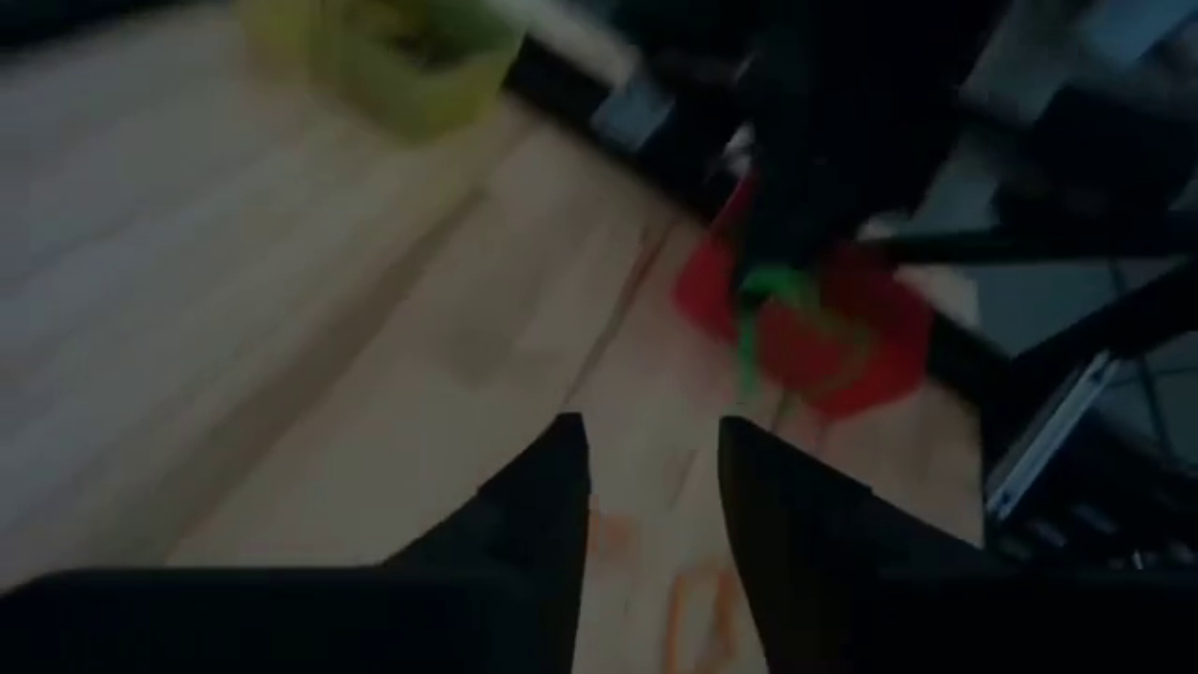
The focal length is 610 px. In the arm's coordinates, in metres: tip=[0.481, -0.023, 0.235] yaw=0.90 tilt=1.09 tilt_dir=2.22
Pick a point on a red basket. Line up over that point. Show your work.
Red basket: pixel (805, 354)
Going straight down, the gripper lands: below the picture
Error right in the picture: about 0.231 m
Error up in the picture: about 0.219 m
Picture right, in the arm's axes = (cos(yaw), sin(yaw)) = (cos(0.90), sin(0.90)) = (0.622, 0.783)
Picture up, in the arm's axes = (-sin(yaw), cos(yaw)) = (-0.783, 0.622)
Move = error right * picture right + error up * picture up = 0.231 * (0.622, 0.783) + 0.219 * (-0.783, 0.622) = (-0.028, 0.317) m
Target = tip + move = (0.481, -0.023) + (-0.028, 0.317) = (0.453, 0.294) m
Length of the move = sqrt((-0.028)^2 + 0.317^2) = 0.318 m
Lined up before the move (within 0.02 m)? 0.318 >= 0.02, so no
